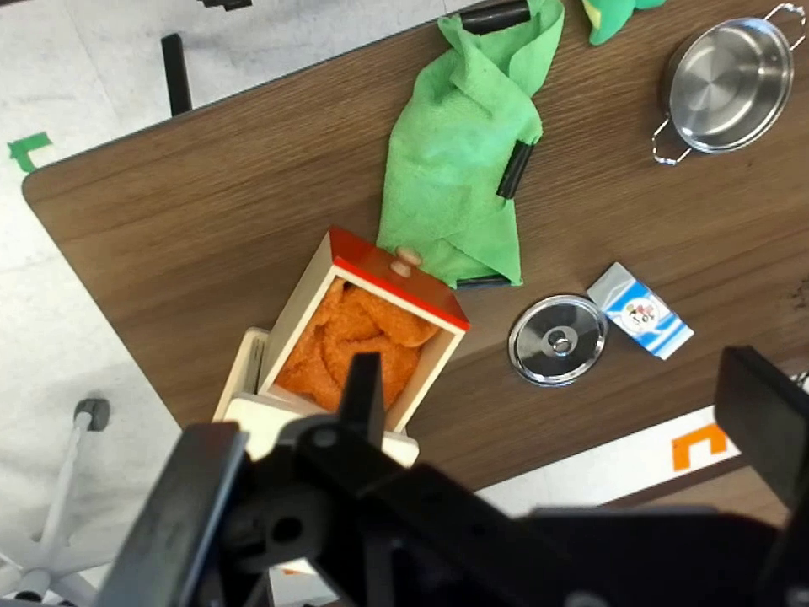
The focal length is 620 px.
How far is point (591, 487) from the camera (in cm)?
163.1
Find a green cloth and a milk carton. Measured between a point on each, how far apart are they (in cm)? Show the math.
Green cloth: at (460, 161), depth: about 49.5 cm
Milk carton: at (641, 311), depth: about 58.5 cm
Offset in the image plane: about 21.1 cm
Depth offset = 58.5 - 49.5 = 9.0 cm
Total distance = sqrt(offset in the image plane^2 + depth offset^2) = sqrt(21.1^2 + 9.0^2) = 22.9 cm
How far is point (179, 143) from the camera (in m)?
0.470
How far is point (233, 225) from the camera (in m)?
0.505
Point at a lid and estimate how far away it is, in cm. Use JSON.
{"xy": [557, 340], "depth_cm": 60.4}
